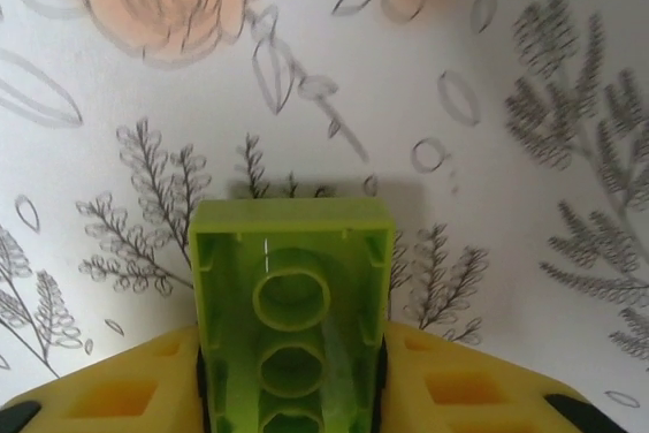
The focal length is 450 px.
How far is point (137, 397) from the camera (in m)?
0.070
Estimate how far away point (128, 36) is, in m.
0.072
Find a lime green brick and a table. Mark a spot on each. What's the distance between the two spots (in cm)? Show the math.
Lime green brick: at (292, 279), depth ≈ 7.9 cm
Table: at (510, 38), depth ≈ 7.5 cm
Offset across the image ≈ 5.5 cm
Depth offset = 7.9 − 7.5 = 0.4 cm
Straight-line distance = √(offset across the image² + depth offset²) = √(5.5² + 0.4²) = 5.5 cm
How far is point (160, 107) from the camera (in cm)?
7.7
